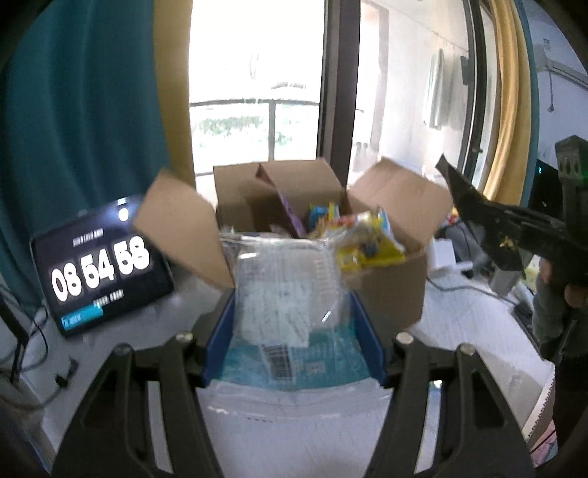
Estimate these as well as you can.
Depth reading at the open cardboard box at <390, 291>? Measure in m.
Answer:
roughly 0.267 metres
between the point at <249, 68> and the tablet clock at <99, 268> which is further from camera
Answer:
the point at <249, 68>
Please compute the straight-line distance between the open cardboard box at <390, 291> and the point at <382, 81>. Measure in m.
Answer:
roughly 2.291 metres
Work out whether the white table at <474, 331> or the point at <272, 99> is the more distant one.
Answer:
the point at <272, 99>
